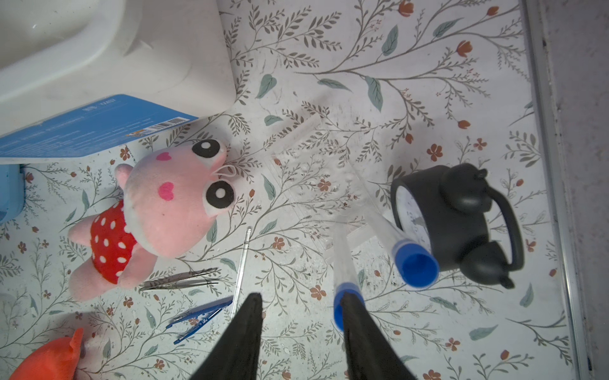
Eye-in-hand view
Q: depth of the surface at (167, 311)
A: Roughly 30.1 centimetres from the viewpoint.
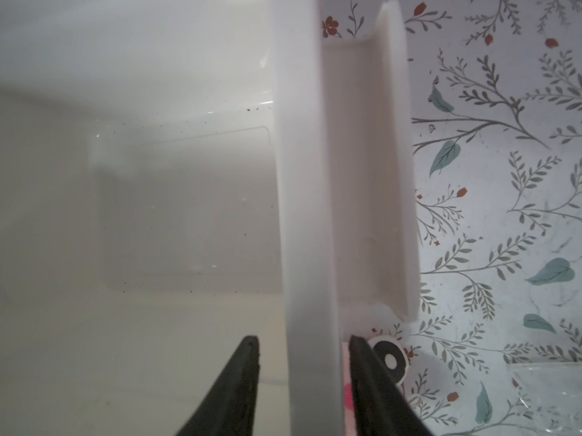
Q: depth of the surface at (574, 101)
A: Roughly 17.4 centimetres from the viewpoint.
